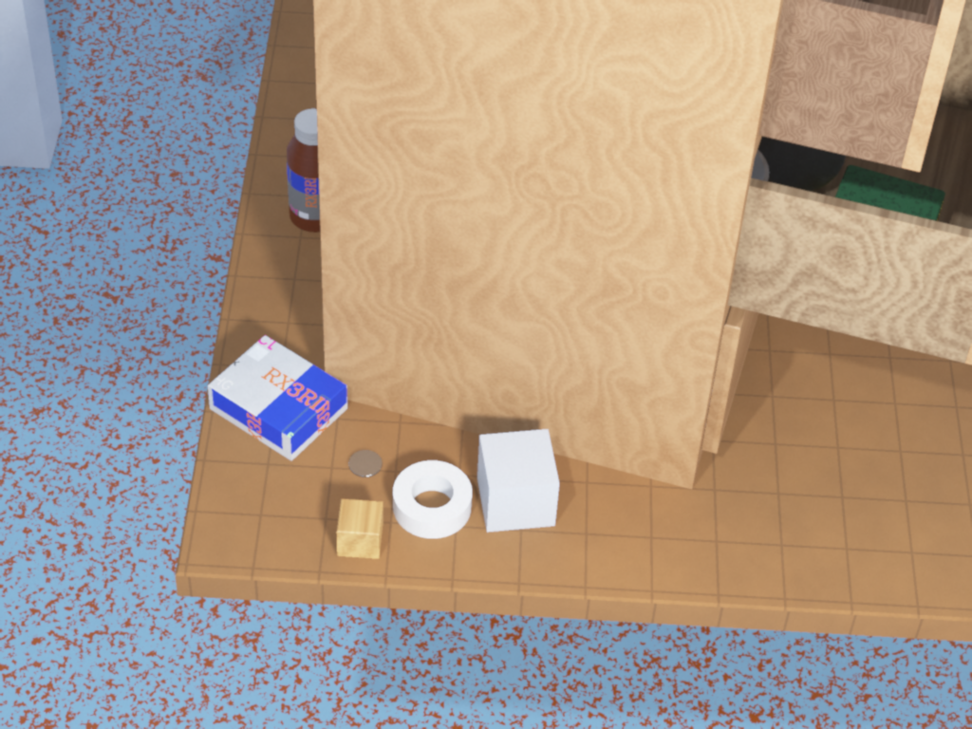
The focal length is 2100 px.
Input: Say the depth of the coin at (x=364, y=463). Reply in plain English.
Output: I'd estimate 1.62 metres.
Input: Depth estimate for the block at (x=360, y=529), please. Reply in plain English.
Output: The block at (x=360, y=529) sits about 1.54 metres away.
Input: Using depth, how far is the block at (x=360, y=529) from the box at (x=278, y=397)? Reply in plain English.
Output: Somewhere around 0.14 metres.
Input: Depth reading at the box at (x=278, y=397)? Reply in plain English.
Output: I'd estimate 1.62 metres.
